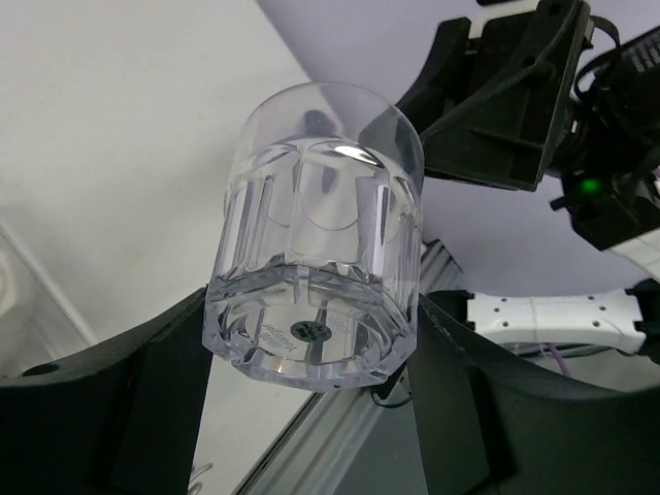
Which of these two is further from the camera: the point at (22, 129), the point at (430, 474)?
=> point at (22, 129)
Tell me how far into the scene the point at (48, 217) sits, measured from the camera. Report lengths in centimeters. Round it. Leave out the unit.
=> 41
So how far away from us is the point at (294, 337) in this picture, in centimeters? Round it. Leave out the unit.
=> 12
The point at (41, 31) closer than the point at (334, 300)?
=> no
Tell me how far it is between the point at (294, 337) and the point at (48, 217). Report lengths in centimeters. Round it. Leave out the unit.
=> 40
Along the viewing direction, how far away is the point at (306, 317), in centimeters? Round it. Leave out the unit.
=> 11
